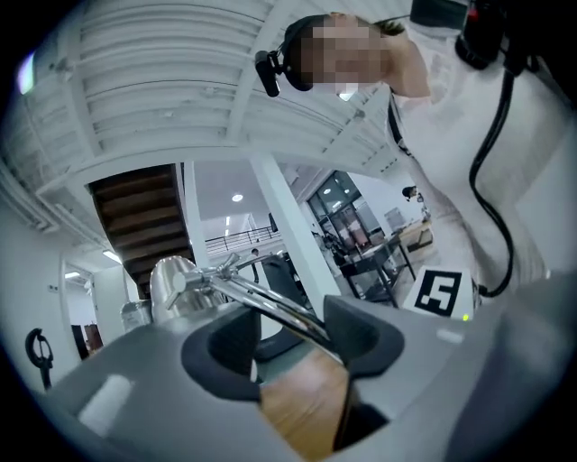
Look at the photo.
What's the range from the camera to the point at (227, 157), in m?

~1.446m

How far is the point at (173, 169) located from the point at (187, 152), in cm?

~38.7cm

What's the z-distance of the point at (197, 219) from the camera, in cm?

~108.6cm

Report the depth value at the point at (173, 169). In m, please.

~1.291m

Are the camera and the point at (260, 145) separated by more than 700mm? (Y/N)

Y

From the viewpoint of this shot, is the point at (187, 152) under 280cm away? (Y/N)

Y

